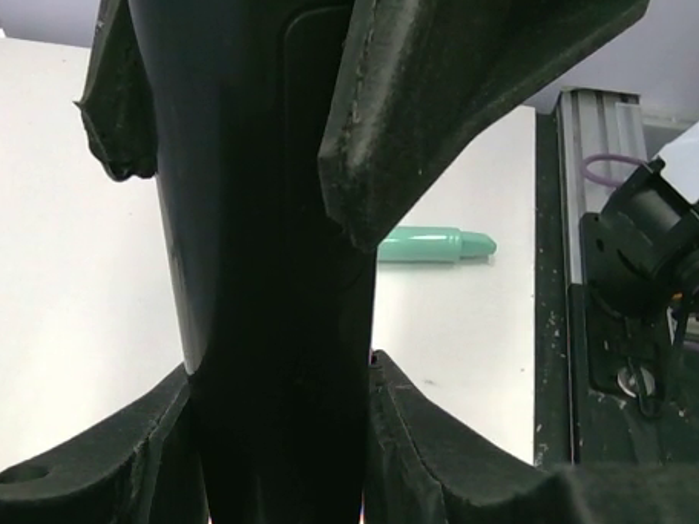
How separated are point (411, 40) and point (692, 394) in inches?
21.32

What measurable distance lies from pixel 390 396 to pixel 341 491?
0.025m

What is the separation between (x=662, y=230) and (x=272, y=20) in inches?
17.48

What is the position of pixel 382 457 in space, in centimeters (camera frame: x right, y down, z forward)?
(0.5, 3.0, 9.1)

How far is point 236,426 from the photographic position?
104 mm

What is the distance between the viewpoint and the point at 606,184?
0.656 metres

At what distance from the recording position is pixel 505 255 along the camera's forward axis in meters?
0.595

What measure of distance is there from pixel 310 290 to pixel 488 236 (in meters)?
0.516

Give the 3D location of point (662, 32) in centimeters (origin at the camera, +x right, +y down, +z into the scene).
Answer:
(34.3, -25.1, 68.2)

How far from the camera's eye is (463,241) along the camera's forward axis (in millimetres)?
570

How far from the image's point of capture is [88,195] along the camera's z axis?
61.5 cm

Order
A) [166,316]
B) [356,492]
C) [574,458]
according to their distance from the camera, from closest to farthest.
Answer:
[356,492] → [574,458] → [166,316]

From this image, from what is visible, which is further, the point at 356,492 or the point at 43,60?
the point at 43,60

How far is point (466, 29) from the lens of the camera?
78 mm

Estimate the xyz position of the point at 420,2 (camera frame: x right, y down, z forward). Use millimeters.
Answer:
(8, -28, 67)

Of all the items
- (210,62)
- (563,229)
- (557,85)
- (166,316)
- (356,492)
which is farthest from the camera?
(557,85)

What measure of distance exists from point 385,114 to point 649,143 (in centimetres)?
73.2

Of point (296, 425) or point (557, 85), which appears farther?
point (557, 85)

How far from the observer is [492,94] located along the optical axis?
88 millimetres

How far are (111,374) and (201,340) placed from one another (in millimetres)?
441

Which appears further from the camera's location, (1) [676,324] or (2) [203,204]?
(1) [676,324]

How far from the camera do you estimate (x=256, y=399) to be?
100 mm

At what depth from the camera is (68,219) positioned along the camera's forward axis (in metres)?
0.595
